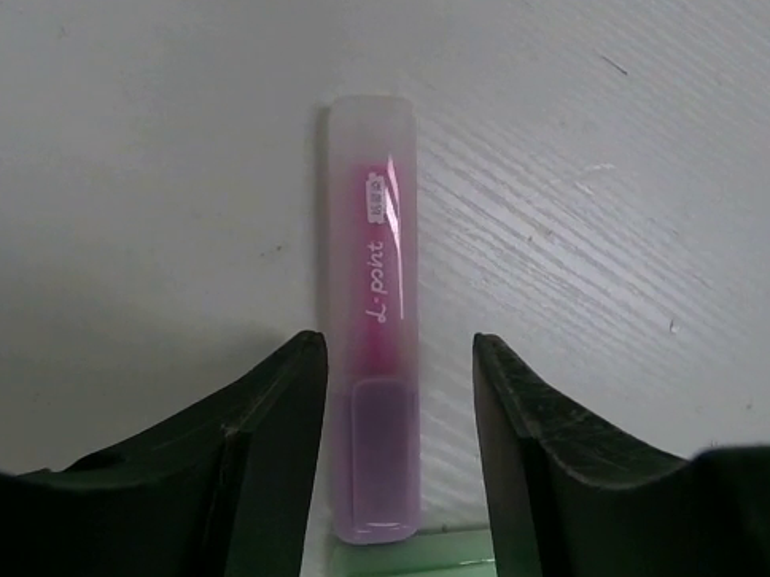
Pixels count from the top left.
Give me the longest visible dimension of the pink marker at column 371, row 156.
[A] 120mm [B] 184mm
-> A
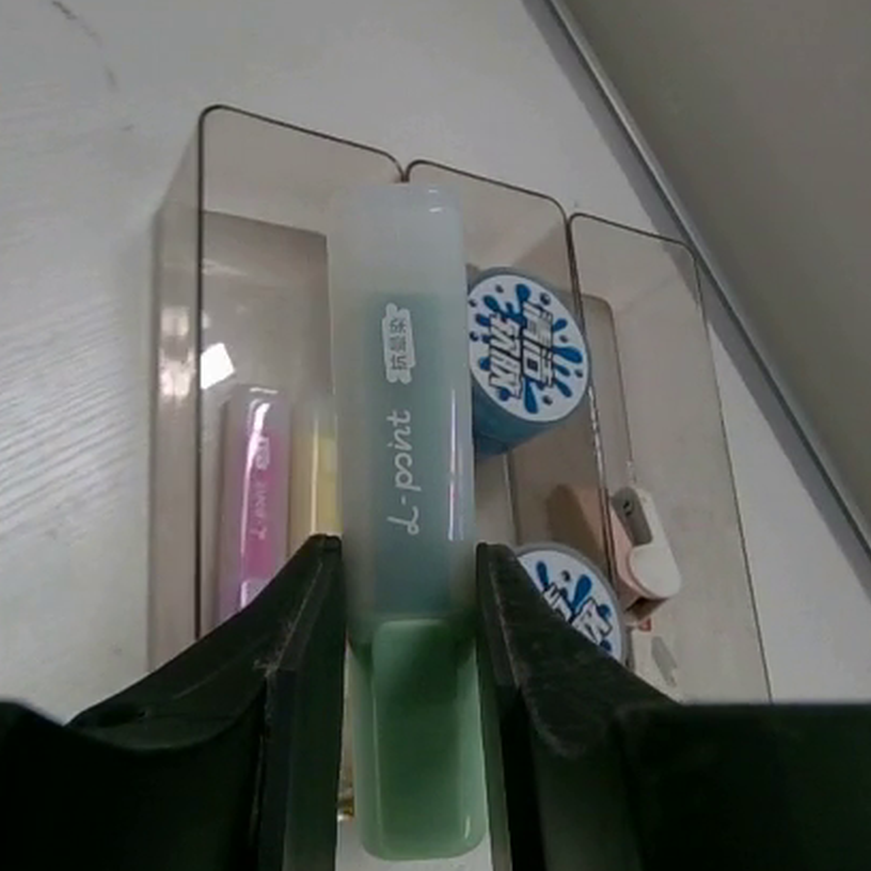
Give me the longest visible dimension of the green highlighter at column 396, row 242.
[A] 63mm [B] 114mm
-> B
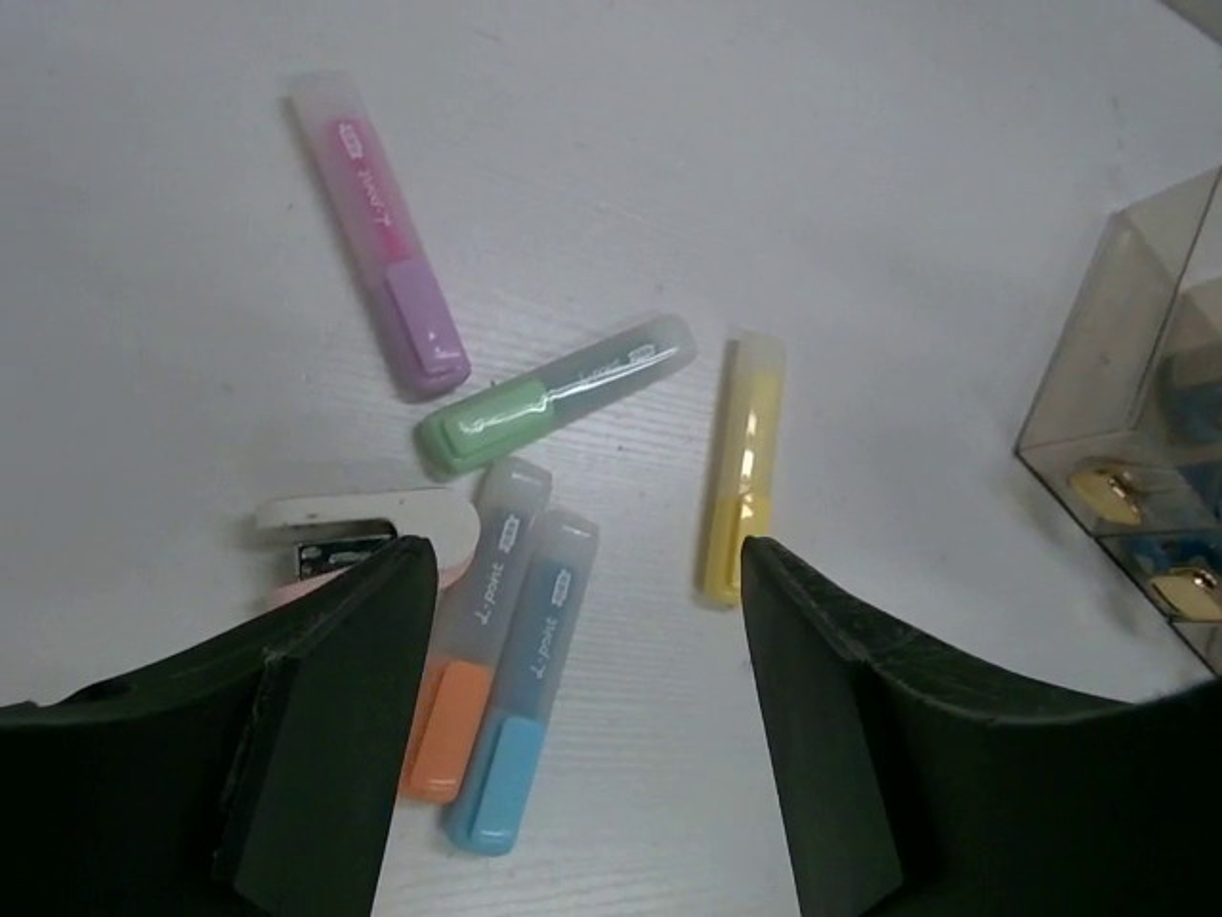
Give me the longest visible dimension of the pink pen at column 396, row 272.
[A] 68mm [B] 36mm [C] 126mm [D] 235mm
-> C
